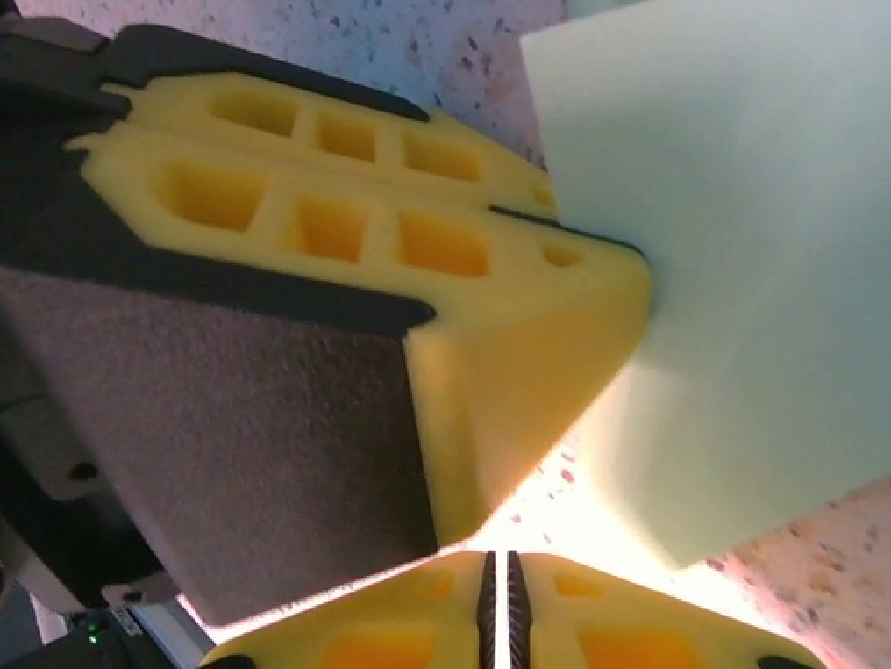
lateral and vertical end effector move to the paper at pixel (814,139): 3.4 centimetres to the right, 5.8 centimetres up
forward reach from fingertips to the paper at pixel (814,139): 0.9 centimetres
